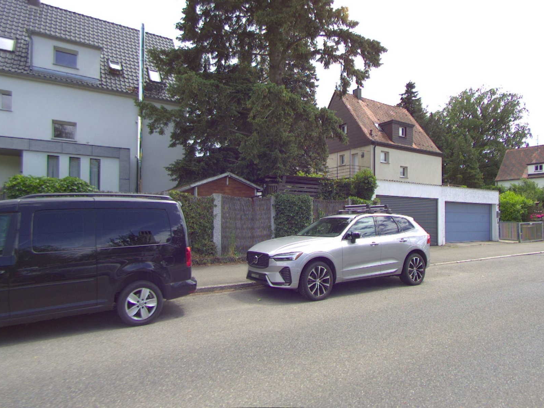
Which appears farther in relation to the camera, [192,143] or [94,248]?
[192,143]

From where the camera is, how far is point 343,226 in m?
6.98

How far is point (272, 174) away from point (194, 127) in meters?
3.99

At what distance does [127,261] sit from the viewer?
4.80 meters

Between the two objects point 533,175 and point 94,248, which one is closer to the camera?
point 94,248

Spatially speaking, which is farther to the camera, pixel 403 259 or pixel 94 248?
pixel 403 259

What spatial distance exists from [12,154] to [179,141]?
6.74 meters

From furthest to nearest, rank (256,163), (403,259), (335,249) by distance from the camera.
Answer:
(256,163) > (403,259) > (335,249)

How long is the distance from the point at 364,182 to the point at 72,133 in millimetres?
13318

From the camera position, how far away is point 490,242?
57.4 feet

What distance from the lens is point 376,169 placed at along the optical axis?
25.7m

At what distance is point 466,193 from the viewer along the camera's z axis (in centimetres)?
1883

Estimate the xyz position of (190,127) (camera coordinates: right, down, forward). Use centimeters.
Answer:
(-368, -331, 1512)

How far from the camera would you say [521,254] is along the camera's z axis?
13.4m

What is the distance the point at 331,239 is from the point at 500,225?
61.7 feet

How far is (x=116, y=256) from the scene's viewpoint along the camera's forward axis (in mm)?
4687

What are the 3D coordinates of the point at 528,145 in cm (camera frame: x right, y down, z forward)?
(3865, -843, 5058)

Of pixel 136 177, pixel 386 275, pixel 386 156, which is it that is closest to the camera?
pixel 386 275

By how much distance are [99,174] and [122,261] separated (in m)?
10.5

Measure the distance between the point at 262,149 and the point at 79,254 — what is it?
30.7ft

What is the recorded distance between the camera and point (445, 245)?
611 inches

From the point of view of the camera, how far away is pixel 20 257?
4159 millimetres

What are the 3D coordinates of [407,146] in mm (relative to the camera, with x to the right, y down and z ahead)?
(11214, -4580, 27725)
